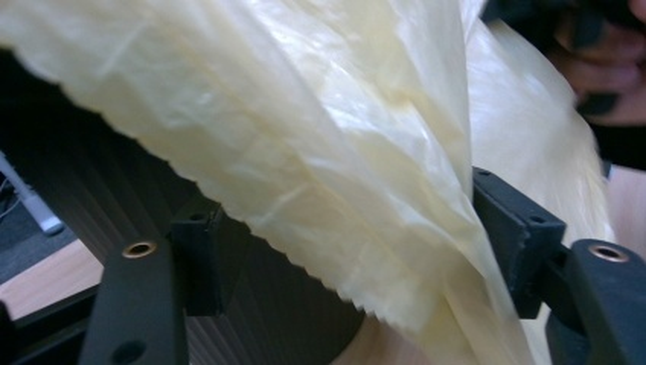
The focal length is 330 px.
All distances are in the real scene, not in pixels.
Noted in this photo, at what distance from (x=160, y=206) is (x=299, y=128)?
8.5cm

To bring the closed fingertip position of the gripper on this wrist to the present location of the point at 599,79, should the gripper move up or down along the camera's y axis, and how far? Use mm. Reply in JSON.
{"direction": "up", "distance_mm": 69}

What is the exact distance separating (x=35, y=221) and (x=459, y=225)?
1923 millimetres

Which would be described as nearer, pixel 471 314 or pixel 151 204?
pixel 471 314

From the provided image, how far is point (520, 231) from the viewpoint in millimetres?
75

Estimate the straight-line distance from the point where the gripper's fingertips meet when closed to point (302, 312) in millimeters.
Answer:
133

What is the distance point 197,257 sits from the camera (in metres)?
0.078

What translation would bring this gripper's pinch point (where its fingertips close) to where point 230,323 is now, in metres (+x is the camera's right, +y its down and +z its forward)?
(-0.064, 0.076, 0.081)

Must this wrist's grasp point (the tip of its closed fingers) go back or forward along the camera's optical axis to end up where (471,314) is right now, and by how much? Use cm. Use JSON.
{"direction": "back", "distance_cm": 2.9}

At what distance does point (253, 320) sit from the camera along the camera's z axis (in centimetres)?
20.1

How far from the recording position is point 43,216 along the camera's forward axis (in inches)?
57.63

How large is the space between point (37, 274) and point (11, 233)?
4.843 ft

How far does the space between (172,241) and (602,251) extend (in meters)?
0.095

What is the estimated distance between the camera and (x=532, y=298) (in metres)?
0.079

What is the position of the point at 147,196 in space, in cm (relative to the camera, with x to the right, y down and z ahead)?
(-6.8, 0.5, 12.7)

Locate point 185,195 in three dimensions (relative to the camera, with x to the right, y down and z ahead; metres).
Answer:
(-0.055, 0.005, 0.133)

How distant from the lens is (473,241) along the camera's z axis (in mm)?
79

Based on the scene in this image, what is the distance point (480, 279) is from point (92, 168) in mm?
140

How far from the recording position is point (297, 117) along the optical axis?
0.247ft

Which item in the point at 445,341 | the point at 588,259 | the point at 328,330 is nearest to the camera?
the point at 588,259

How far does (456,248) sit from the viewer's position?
3.17 inches

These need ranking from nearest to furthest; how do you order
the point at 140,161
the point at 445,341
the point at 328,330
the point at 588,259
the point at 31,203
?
the point at 588,259
the point at 445,341
the point at 140,161
the point at 328,330
the point at 31,203

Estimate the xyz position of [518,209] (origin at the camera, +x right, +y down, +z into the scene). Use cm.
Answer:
(4.8, 0.6, 8.0)

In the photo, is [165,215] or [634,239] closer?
[165,215]

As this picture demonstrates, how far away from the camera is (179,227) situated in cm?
7.6

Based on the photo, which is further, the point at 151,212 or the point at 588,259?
the point at 151,212

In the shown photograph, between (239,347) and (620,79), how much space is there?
0.281m
